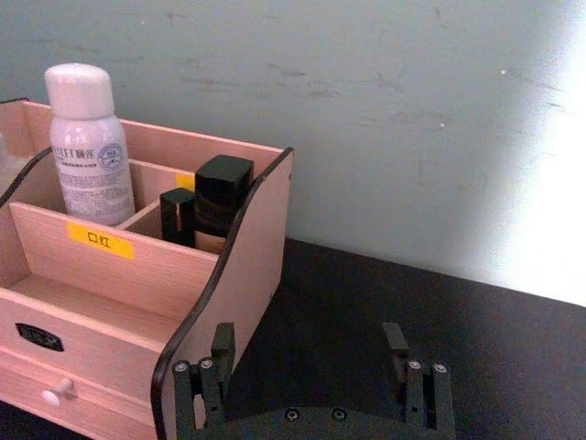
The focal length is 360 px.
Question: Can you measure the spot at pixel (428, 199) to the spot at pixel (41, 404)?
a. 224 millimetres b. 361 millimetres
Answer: b

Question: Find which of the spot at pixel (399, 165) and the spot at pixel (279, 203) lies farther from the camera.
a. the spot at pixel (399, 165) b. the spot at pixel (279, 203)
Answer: a

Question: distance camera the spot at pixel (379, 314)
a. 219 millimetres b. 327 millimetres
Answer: b

